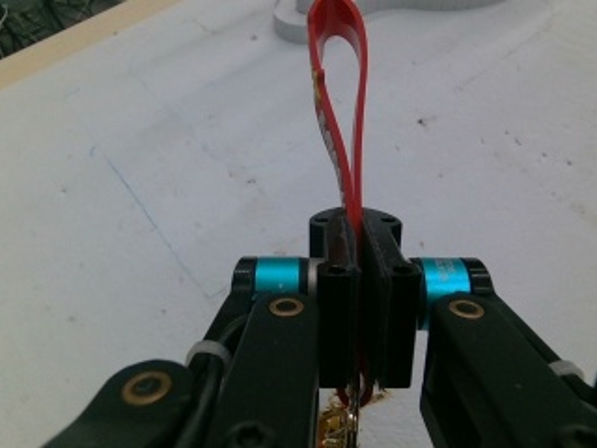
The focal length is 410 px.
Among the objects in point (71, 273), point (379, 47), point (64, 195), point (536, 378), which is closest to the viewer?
point (536, 378)

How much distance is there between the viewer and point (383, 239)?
9.6 centimetres

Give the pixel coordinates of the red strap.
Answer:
(342,112)

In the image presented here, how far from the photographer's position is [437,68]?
281 mm

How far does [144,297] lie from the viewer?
0.214 meters

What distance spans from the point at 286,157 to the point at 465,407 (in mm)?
206

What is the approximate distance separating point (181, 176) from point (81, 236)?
6.7cm

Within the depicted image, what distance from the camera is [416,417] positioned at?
0.171 metres

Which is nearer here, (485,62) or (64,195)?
(64,195)

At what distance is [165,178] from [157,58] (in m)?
0.124

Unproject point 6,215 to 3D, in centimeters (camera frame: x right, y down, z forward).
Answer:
(-18.0, -0.5, 25.4)

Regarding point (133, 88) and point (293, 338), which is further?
point (133, 88)

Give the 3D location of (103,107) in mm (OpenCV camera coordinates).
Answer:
(-141, -85, 297)

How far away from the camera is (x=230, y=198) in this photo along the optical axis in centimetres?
24.1

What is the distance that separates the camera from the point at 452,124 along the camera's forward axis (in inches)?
9.94

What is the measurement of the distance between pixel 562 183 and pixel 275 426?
0.234 metres

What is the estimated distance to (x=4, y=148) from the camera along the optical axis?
11.27 inches

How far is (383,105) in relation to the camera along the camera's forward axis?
26.7 cm
